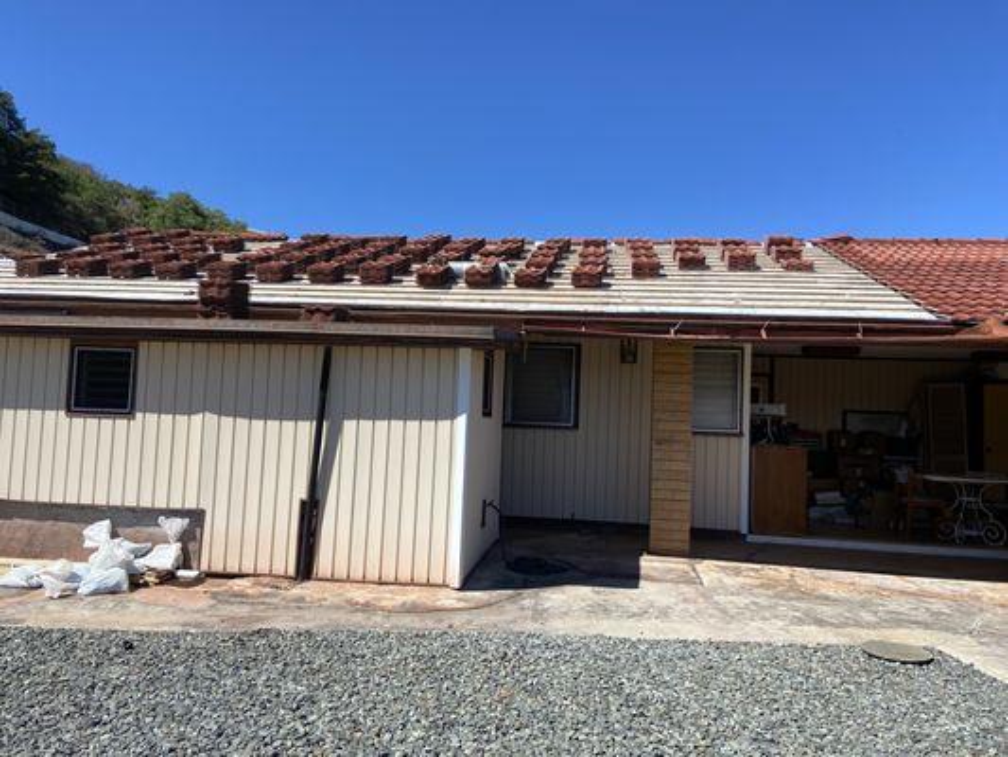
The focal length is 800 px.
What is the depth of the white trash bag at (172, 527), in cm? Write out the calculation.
Edges: (157, 522), (190, 522)
Real span ≈ 28.9 cm
Span in the image = 190 - 157 = 33 px
Distance = focal length * real span / span in the image = 800 * 28.9 / 33 = 700.6 cm
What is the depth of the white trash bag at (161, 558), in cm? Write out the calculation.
Edges: (135, 559), (182, 558)
Real span ≈ 41.6 cm
Span in the image = sqrt((182 - 135)^2 + (559 - 558)^2) = 47 px
Distance = focal length * real span / span in the image = 800 * 41.6 / 47 = 708.1 cm
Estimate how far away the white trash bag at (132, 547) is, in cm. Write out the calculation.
Edges: (115, 539), (152, 545)
Real span ≈ 32.9 cm
Span in the image = sqrt((152 - 115)^2 + (545 - 539)^2) = 37 px
Distance = focal length * real span / span in the image = 800 * 32.9 / 37 = 711.4 cm
